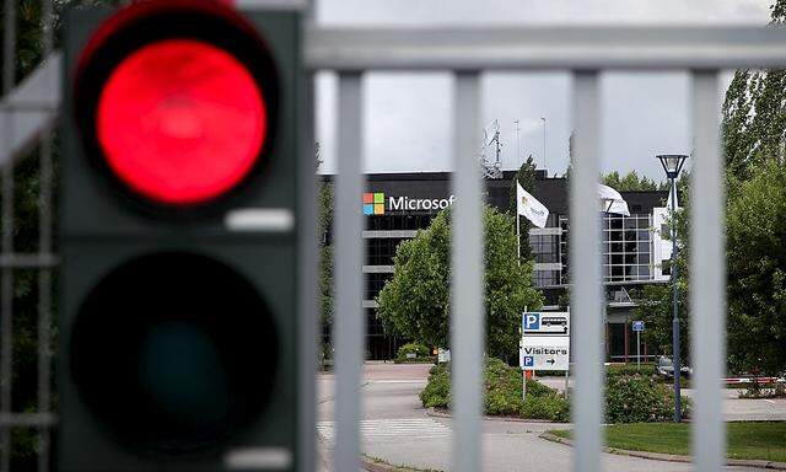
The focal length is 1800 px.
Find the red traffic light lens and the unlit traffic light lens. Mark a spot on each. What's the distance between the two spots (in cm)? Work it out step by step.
Red traffic light lens: at (181, 122), depth ≈ 211.2 cm
Unlit traffic light lens: at (175, 353), depth ≈ 211.2 cm
Difference in the image plane ≈ 27.1 cm
Depth difference = 211.2 − 211.2 = 0.0 cm
Straight-line distance = √(difference in the image plane² + depth difference²) = √(27.1² + 0.0²) = 27.1 cm
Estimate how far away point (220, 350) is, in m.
2.111
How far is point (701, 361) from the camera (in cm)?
215.3
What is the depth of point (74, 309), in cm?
210.9
